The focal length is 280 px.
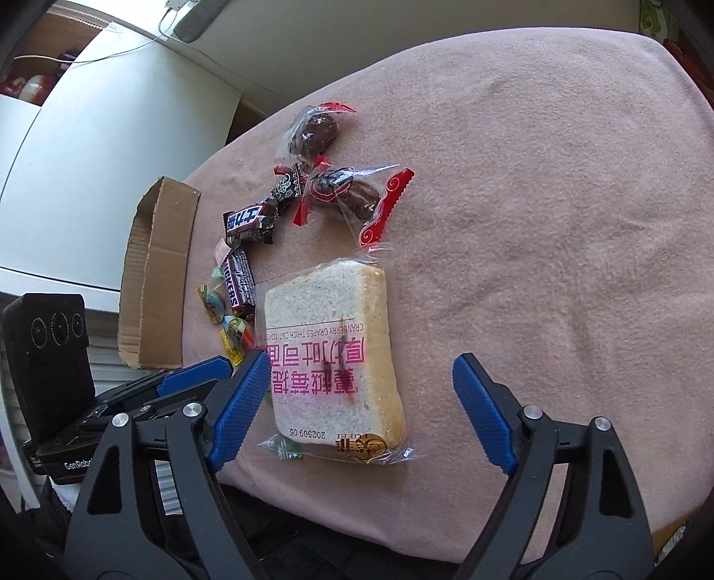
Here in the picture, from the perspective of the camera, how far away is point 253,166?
288 mm

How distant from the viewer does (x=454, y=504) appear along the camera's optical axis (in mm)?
134

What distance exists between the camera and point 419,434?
157 millimetres

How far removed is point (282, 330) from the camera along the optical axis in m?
0.168

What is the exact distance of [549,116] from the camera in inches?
5.30

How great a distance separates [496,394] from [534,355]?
78 millimetres

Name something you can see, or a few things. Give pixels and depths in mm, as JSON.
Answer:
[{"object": "bread bag", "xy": [333, 353], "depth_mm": 149}]

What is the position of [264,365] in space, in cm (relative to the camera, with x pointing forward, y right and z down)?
(10.5, -3.9, 3.3)

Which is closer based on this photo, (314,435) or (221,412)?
(221,412)

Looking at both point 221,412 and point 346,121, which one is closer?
point 221,412

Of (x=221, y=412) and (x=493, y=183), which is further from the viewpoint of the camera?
(x=493, y=183)

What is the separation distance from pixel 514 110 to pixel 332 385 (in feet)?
0.739

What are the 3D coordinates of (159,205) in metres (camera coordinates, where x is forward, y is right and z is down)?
(0.297, -0.278, -0.109)

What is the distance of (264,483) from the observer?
213 mm

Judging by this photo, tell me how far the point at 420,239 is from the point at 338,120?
152mm

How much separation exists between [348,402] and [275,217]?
7.06 inches

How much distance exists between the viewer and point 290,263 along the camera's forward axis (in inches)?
9.19

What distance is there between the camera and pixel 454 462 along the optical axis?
14.2 centimetres
